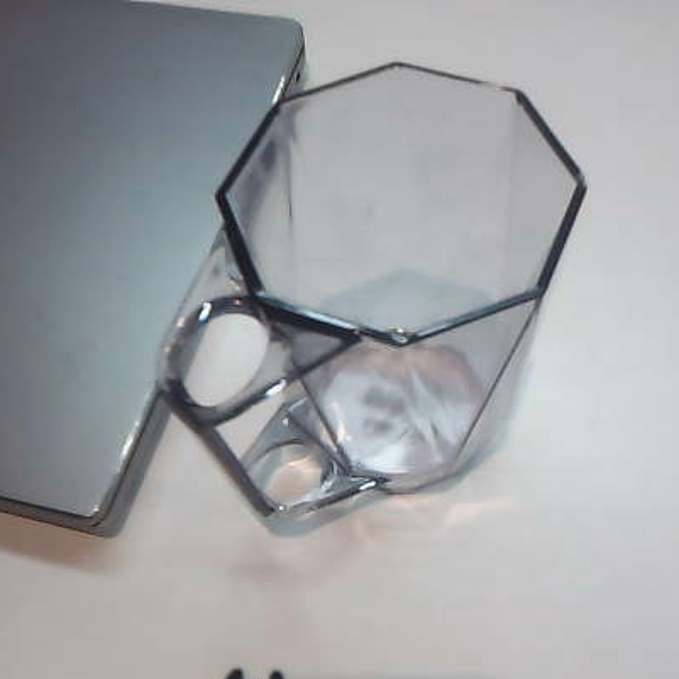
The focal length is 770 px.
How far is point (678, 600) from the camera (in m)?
0.23
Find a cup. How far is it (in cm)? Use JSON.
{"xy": [400, 198], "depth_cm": 21.8}
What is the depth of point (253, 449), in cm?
25.7
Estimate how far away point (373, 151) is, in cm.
20.1
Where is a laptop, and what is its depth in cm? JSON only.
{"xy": [5, 168], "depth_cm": 29.7}
